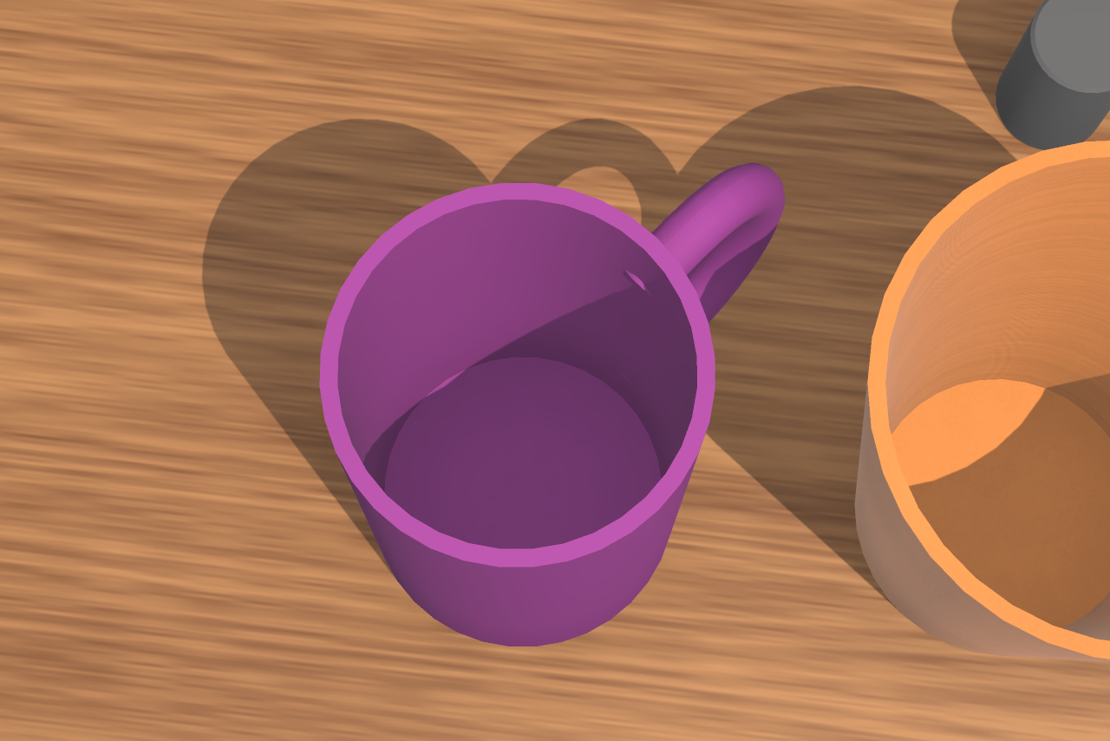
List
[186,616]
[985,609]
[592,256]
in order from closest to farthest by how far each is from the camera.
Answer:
[985,609]
[592,256]
[186,616]

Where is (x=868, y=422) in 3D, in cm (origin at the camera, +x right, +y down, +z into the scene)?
(5.4, 0.9, 37.1)

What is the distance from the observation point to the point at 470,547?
0.355 meters

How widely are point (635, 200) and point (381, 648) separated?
11.5 cm

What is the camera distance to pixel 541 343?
0.463 meters

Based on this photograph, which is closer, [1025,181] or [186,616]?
[1025,181]

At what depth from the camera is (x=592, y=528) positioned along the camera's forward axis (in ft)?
1.532

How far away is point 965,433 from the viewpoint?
0.473 m

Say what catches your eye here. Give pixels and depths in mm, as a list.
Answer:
- cylinder (1058, 75): 456 mm

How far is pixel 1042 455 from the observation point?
0.471 m

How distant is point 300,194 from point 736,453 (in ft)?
0.374

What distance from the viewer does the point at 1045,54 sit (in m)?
0.458

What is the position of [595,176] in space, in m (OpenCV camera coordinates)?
(0.009, -0.044, 0.490)

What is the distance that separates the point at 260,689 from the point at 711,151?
0.512 feet

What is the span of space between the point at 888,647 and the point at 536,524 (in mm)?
80

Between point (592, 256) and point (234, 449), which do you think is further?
point (234, 449)

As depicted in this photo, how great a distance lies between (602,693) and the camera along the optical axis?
0.463 meters

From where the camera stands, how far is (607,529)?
1.167 feet
